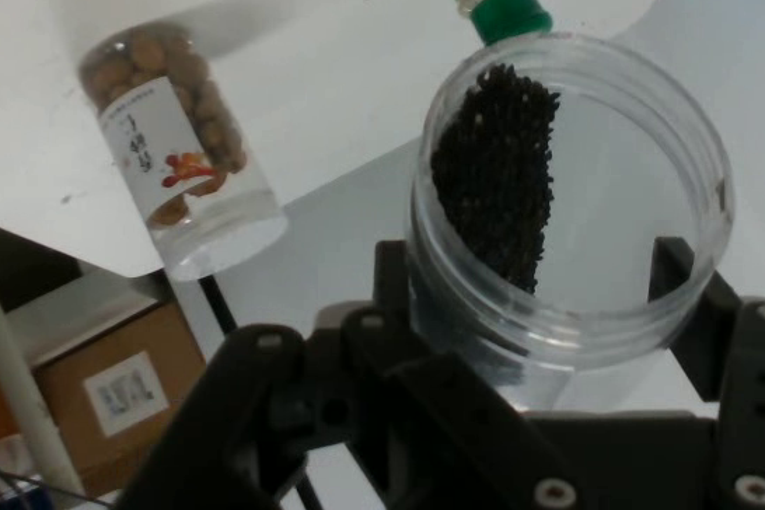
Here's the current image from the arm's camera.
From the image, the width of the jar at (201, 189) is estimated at 6.0 cm.
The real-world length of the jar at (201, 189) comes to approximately 12.9 cm.
